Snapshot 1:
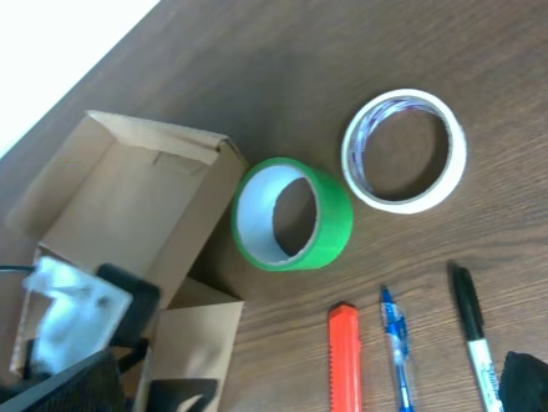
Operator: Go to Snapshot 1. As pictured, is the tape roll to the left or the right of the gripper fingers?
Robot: right
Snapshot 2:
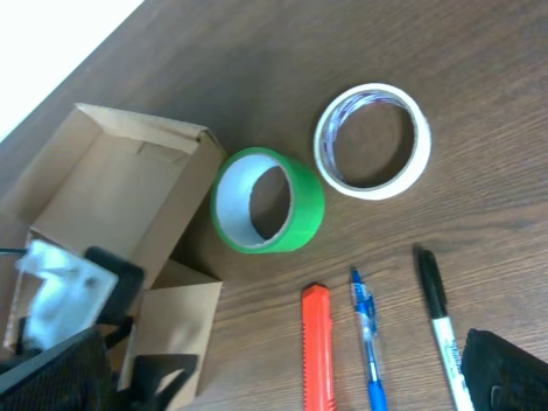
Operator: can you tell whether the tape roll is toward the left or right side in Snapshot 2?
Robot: right
